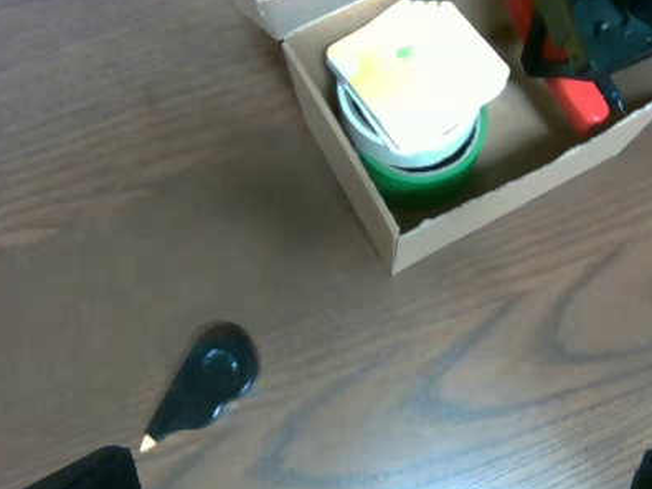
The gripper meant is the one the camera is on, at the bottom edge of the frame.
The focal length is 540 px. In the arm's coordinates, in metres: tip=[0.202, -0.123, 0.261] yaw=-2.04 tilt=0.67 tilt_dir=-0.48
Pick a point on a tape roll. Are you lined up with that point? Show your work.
Tape roll: pixel (367, 141)
Spot straight below the gripper: (372, 424)
Gap right in the picture ≈ -0.005 m
Gap up in the picture ≈ 0.163 m
Picture right, in the arm's axes = (cos(yaw), sin(yaw)) = (cos(-2.04), sin(-2.04)) = (-0.452, -0.892)
Picture up, in the arm's axes = (-sin(yaw), cos(yaw)) = (0.892, -0.452)
Move = gap right · picture right + gap up · picture up = -0.005 · (-0.452, -0.892) + 0.163 · (0.892, -0.452) = (0.148, -0.069) m
Goal = tip + move = (0.202, -0.123) + (0.148, -0.069) = (0.350, -0.192) m
Distance to move = √(0.148² + (-0.069)²) = 0.163 m
Lined up (within 0.02 m)? 0.163 ≥ 0.02, so no
